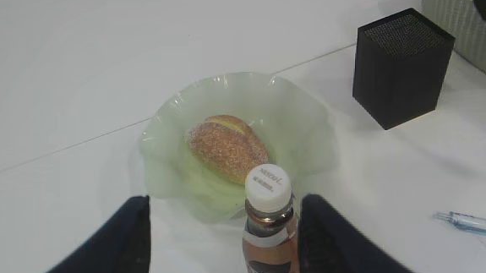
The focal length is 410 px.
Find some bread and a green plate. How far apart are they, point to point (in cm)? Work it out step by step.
Bread: pixel (224, 141), depth ≈ 45.3 cm
Green plate: pixel (287, 118), depth ≈ 50.8 cm
Difference across the image ≈ 8.2 cm
Depth difference = 50.8 − 45.3 = 5.5 cm
Total distance = √(difference across the image² + depth difference²) = √(8.2² + 5.5²) = 9.9 cm
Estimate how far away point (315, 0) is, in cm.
71.8
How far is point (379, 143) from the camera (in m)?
0.493
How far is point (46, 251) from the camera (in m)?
0.471
